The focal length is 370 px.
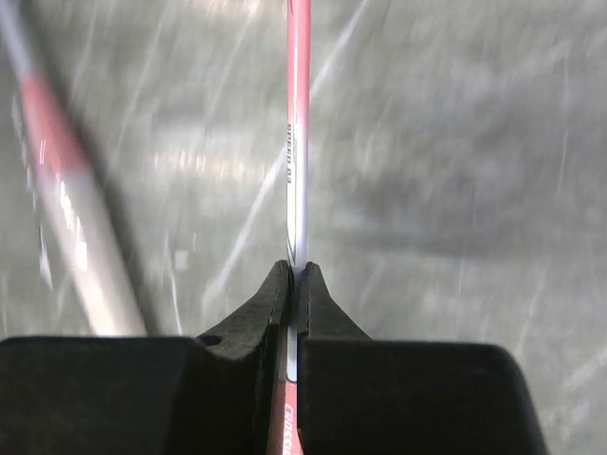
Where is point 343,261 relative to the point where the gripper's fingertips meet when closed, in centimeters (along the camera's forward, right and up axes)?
(5.5, 2.3, -0.1)

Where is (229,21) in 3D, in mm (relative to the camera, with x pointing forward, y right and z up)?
(163, -36, 90)

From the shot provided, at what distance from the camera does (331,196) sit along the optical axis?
0.626ft

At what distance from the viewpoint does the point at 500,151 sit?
17.5 centimetres

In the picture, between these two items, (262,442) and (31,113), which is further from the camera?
(31,113)

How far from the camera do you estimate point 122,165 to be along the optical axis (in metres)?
0.19

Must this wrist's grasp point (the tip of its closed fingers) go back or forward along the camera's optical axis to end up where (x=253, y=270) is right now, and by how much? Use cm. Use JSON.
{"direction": "forward", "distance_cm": 6.3}

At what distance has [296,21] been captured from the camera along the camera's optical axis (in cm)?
10.9

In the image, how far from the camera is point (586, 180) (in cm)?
17.6

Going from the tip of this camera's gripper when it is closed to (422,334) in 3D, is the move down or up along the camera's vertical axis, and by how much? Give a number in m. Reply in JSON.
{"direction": "down", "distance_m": 0.046}

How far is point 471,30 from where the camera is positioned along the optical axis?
0.16m

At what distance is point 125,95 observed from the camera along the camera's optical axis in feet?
0.59

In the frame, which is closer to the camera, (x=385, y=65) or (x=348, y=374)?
(x=348, y=374)

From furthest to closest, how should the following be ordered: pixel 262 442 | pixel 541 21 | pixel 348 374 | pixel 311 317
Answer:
pixel 541 21 > pixel 311 317 > pixel 262 442 > pixel 348 374

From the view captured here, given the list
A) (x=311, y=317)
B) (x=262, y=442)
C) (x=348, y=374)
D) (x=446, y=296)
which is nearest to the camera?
(x=348, y=374)

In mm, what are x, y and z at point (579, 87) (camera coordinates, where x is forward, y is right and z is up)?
(161, 118, 60)

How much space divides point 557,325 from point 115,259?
0.818ft

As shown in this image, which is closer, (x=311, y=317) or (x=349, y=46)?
(x=311, y=317)

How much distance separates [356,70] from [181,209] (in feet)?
0.38

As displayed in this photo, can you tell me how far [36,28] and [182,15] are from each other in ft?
0.23

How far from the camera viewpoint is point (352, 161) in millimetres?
183

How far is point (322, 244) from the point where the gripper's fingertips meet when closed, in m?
0.06

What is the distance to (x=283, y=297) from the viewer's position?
0.11 metres

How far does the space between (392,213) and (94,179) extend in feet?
0.51

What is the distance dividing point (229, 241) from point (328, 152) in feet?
0.24

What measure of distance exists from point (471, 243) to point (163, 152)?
0.544 ft

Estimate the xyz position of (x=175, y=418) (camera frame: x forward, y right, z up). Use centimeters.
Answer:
(3.1, -1.1, -1.6)
